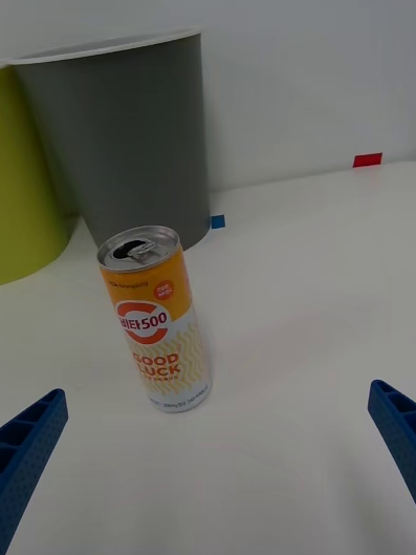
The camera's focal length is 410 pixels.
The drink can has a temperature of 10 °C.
### Now find how far the can at x=157, y=321 is from the gray bin at x=126, y=142. Round it.
23 cm

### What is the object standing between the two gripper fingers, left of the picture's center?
A drink can

### Is the separation between the gray bin at x=126, y=142 and the camera under 17 cm? Return a boolean.
false

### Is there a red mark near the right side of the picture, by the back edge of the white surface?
Yes

### Which is nearer to the camera, would you say: the spot at x=187, y=221 or the can at x=157, y=321?
the can at x=157, y=321

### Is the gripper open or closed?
Open

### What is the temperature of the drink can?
10 °C

### Which one is deeper in the image, the spot at x=135, y=196 or the spot at x=239, y=216?
the spot at x=239, y=216

